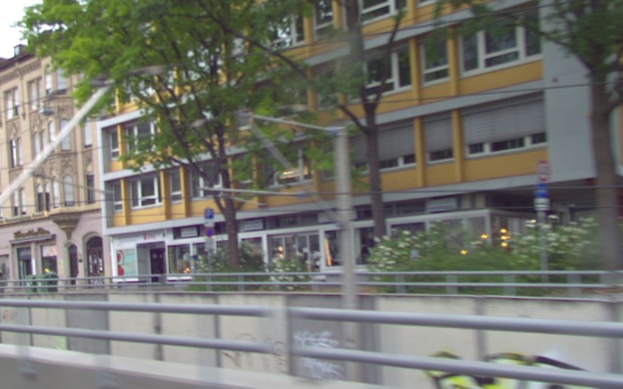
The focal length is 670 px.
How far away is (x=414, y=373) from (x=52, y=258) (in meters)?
39.0

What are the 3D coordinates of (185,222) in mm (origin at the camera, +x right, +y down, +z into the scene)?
(-7053, 1447, 37055)

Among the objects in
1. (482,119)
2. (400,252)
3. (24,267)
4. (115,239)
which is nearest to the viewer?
(400,252)

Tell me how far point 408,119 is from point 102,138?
20.5 m

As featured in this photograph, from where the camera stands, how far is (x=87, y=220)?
42.8 meters

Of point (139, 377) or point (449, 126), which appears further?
point (449, 126)

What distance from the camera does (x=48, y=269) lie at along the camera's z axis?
46798 mm

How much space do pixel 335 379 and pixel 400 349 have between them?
155cm

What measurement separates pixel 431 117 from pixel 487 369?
764 inches

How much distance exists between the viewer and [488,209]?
94.4 ft

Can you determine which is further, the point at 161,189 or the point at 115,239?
the point at 115,239

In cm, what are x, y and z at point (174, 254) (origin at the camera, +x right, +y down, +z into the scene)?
(-804, 342, 3879)

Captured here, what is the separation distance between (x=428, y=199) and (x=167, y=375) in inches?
686

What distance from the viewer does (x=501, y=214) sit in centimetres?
3024

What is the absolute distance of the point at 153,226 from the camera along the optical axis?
126 ft

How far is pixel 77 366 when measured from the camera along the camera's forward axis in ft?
58.3

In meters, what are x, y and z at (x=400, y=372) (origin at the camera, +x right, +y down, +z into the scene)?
(1.60, 3.15, 12.46)

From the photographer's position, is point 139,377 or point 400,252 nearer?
point 139,377

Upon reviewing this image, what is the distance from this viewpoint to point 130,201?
40622 mm

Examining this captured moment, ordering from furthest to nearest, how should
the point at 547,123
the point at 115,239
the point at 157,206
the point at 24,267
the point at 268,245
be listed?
the point at 24,267 > the point at 157,206 > the point at 115,239 > the point at 268,245 > the point at 547,123

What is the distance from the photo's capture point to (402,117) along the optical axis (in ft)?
99.2

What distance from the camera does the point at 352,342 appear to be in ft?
41.3

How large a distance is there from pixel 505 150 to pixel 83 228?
25.9 m
